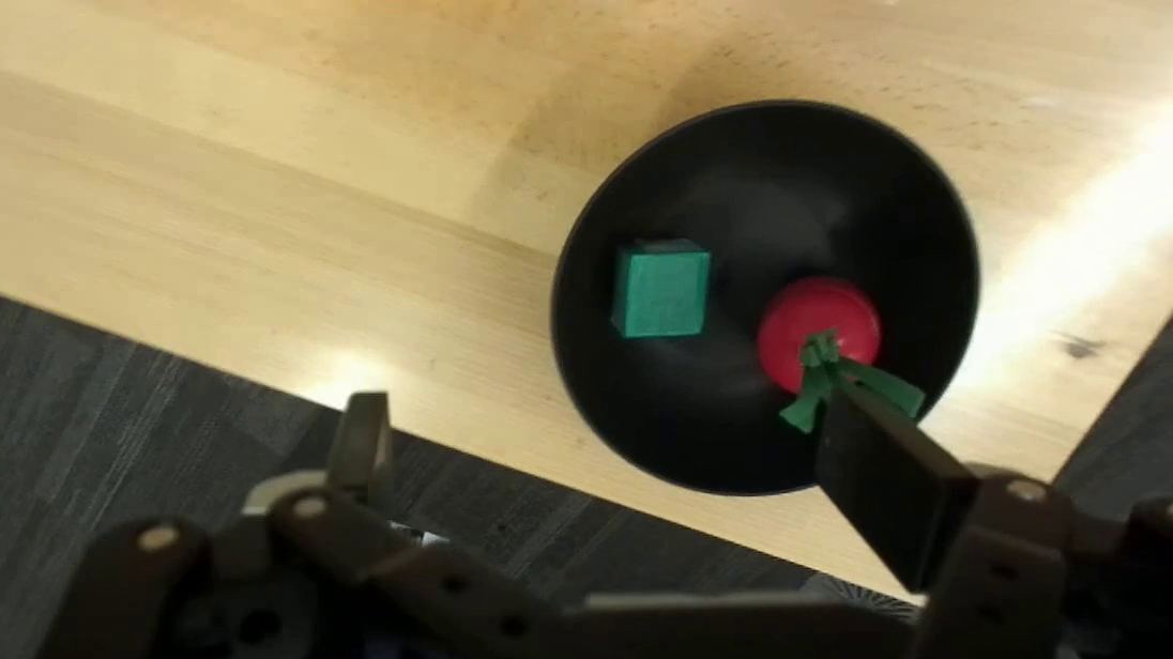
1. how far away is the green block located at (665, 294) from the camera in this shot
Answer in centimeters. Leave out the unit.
37
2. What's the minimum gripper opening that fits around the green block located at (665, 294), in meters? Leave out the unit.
0.04
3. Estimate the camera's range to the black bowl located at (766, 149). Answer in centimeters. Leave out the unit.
35
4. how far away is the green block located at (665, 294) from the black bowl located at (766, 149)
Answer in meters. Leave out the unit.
0.08
